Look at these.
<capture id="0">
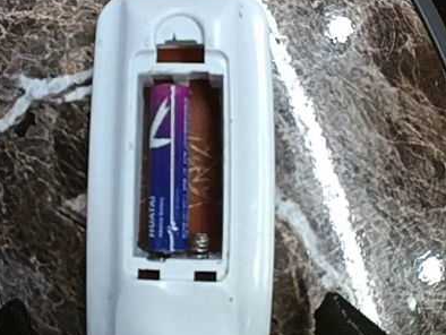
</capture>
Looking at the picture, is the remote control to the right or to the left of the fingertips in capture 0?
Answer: left
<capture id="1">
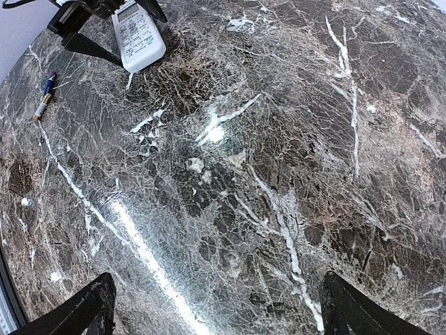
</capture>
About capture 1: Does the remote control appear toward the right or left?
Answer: left
